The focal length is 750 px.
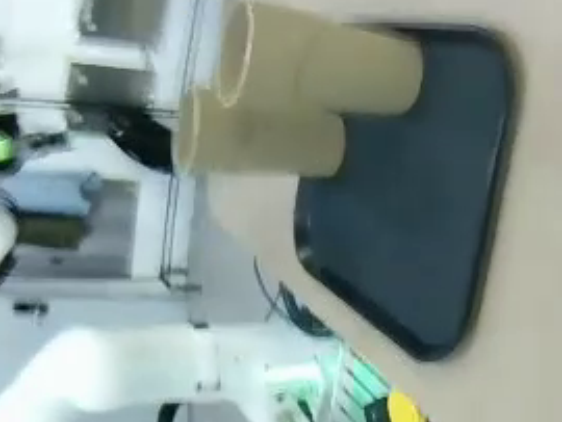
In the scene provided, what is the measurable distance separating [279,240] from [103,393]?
307 millimetres

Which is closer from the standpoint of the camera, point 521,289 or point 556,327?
point 556,327

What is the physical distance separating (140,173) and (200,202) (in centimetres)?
40.6

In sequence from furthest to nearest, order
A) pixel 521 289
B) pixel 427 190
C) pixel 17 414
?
pixel 17 414, pixel 427 190, pixel 521 289

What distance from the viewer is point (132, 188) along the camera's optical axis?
4437 millimetres

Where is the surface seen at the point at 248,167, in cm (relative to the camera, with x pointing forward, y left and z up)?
(73.1, 3.2, 4.2)

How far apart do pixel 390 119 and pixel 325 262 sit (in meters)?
0.186

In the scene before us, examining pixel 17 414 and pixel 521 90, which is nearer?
pixel 521 90

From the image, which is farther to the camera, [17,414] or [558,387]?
[17,414]

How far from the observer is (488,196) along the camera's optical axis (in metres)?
0.511

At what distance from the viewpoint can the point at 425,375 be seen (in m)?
0.593

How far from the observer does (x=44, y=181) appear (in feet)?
13.660

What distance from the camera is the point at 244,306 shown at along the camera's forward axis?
370.0 cm

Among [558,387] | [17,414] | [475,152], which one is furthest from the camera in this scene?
[17,414]

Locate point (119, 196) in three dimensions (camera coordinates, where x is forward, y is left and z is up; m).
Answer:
(4.431, 0.961, 0.092)

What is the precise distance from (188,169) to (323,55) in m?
0.204

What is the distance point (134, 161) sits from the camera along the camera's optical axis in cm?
428.0

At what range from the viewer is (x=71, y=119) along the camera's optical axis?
420.8 centimetres

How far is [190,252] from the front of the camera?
465.9cm

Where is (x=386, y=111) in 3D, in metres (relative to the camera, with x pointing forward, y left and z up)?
(0.638, -0.088, 0.086)

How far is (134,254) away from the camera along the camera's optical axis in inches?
177.34

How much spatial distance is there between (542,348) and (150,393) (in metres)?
0.659

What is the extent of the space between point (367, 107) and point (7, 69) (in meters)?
3.854
